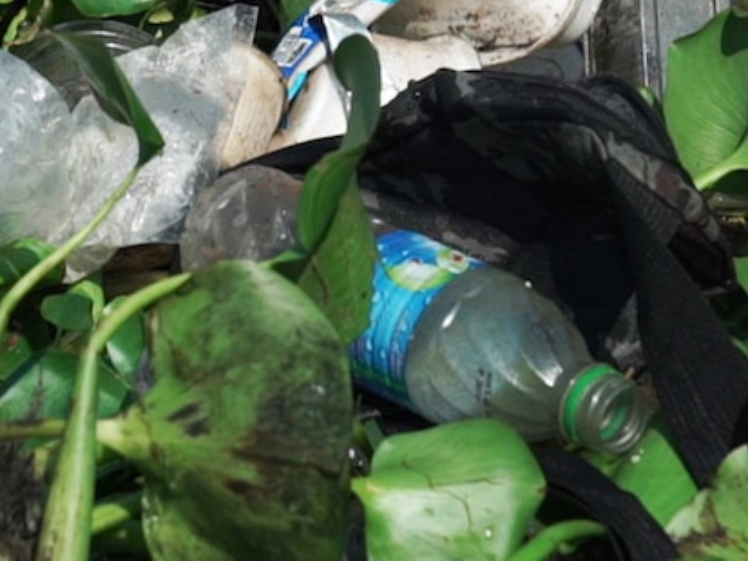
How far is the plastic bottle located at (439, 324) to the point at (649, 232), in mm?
94 millimetres.
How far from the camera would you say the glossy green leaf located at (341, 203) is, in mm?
945 millimetres.
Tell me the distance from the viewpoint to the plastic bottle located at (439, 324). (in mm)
1049 millimetres.
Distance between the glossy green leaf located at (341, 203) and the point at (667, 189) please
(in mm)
184 millimetres.
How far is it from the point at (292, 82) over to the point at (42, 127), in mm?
135 millimetres.
